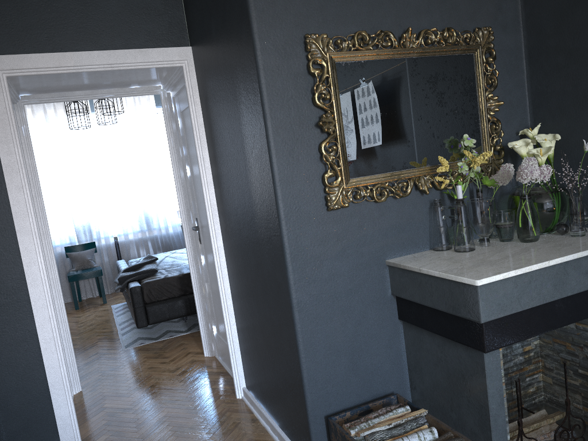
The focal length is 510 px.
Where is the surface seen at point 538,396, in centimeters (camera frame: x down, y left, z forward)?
(93, -136, 284)

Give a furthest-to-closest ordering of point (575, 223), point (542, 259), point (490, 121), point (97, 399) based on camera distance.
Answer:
point (97, 399), point (490, 121), point (575, 223), point (542, 259)

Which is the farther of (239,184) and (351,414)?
(239,184)

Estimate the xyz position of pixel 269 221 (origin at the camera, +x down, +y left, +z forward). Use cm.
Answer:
(-3, 11, 235)

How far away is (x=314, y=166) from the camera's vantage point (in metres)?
2.27

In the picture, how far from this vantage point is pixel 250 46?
7.13 ft

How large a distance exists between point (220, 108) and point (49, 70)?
994mm

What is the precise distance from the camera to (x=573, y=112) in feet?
8.19

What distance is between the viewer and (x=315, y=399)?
235 cm

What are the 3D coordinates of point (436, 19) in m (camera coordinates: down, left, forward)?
(-1.01, -0.69, 2.47)

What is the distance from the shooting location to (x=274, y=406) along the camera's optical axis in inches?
111

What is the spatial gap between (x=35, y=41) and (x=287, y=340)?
214cm

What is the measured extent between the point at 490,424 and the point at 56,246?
256 inches

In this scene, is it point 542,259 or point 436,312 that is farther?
point 436,312

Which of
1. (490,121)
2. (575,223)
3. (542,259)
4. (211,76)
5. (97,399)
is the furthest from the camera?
(97,399)

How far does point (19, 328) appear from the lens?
288 centimetres

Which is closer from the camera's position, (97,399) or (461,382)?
(461,382)

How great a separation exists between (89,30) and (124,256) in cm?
494

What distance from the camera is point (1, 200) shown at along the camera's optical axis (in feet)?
9.19

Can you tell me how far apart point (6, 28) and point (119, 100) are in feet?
15.3

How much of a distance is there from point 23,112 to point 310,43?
247 cm

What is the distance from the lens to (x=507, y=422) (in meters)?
2.08

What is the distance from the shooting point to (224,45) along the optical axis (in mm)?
2504
